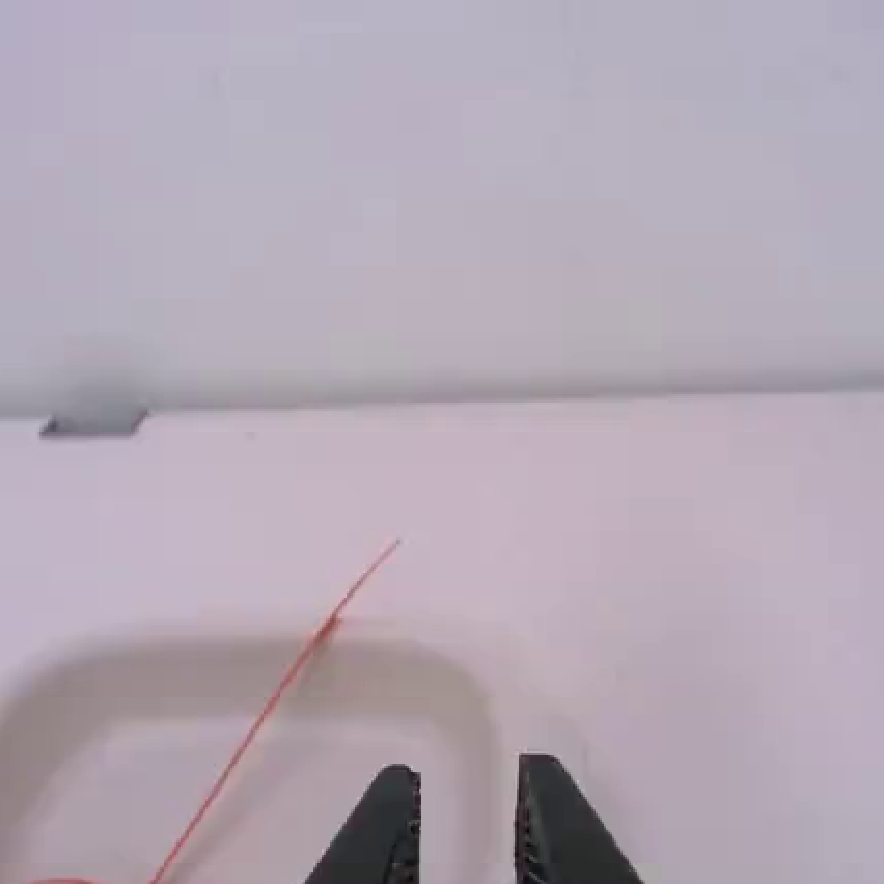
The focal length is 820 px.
In this picture, the white plastic dish @ (73, 772) is left of the gripper or right?
=> Left
How far must I push the gripper forward so the fingertips line up with the white plastic dish @ (73, 772)?
=> About 16.2 cm
